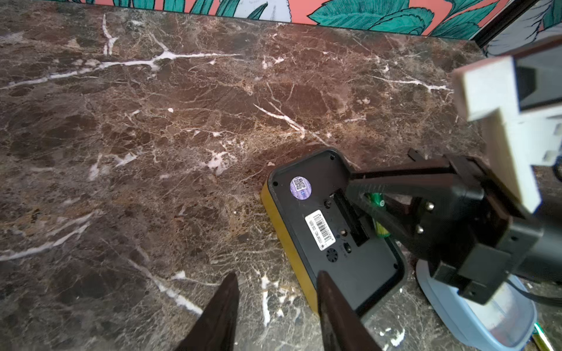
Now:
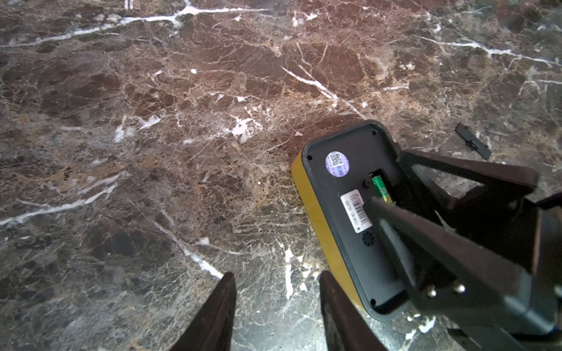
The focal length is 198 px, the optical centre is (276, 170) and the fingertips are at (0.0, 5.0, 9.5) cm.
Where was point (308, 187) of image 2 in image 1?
[275, 211]
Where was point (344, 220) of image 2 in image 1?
[309, 239]
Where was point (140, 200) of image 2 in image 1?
[113, 238]
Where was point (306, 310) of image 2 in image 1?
[284, 336]
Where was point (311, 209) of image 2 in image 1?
[280, 232]
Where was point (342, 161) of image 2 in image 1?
[305, 185]
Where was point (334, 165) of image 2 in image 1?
[298, 189]
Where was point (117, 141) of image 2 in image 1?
[92, 179]
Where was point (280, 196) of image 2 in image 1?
[255, 223]
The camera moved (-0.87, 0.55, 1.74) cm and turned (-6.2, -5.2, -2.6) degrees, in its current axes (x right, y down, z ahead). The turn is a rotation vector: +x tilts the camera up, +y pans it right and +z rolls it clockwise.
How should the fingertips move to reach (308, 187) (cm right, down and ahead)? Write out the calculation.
Match in image 1: (275, 211)
Lens distortion: small, but non-square pixels can throw off triangulation
Depth by eye ≈ 17.6 cm
Right of the camera = (x - centre x) * depth / focal length = (308 - 276) * 17.6 / 198 = 2.8 cm
Down from the camera = (y - centre y) * depth / focal length = (187 - 170) * 17.6 / 198 = 1.5 cm
From the fingertips = (right, down, depth) - fingertips = (2.8, 1.5, 17.6) - (0.0, 5.0, 9.5) = (2.8, -3.5, 8.1) cm
Between the fingers? no
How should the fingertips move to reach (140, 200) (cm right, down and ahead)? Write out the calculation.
Match in image 1: (113, 238)
Lens distortion: small
Corrected for the turn = (113, 238) rotated by (6.2, 5.2, 2.6) degrees = (143, 205)
Shift in y = 205 - 200 = 5 px, too small to triangulate
Depth by eye ≈ 17.8 cm
Right of the camera = (x - centre x) * depth / focal length = (140 - 276) * 17.8 / 198 = -12.2 cm
Down from the camera = (y - centre y) * depth / focal length = (200 - 170) * 17.8 / 198 = 2.7 cm
From the fingertips = (right, down, depth) - fingertips = (-12.2, 2.7, 17.8) - (0.0, 5.0, 9.5) = (-12.2, -2.3, 8.3) cm
Between the fingers? no
